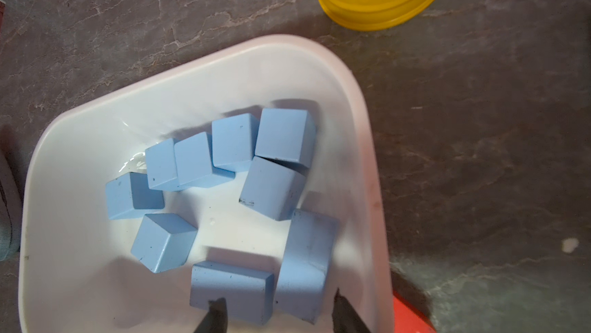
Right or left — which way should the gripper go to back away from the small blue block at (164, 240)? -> right
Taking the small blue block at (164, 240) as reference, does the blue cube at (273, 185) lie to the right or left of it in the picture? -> right
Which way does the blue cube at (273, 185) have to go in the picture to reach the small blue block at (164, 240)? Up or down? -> down
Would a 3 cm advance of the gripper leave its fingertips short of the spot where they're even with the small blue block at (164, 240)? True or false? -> true
